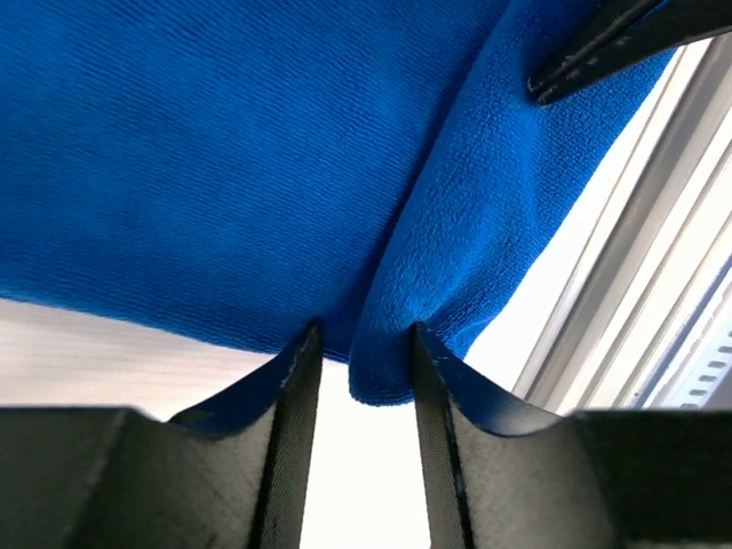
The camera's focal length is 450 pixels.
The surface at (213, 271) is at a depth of 12.6 centimeters.
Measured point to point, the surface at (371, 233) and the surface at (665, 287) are 17.3 centimeters apart.
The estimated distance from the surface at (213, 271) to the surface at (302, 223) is 2.9 centimeters.
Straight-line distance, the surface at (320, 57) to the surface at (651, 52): 7.4 centimeters.
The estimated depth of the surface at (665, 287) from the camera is 22.4 centimeters.
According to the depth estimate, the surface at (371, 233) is 13.7 centimeters from the camera.
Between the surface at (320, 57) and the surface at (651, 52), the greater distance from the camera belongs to the surface at (320, 57).
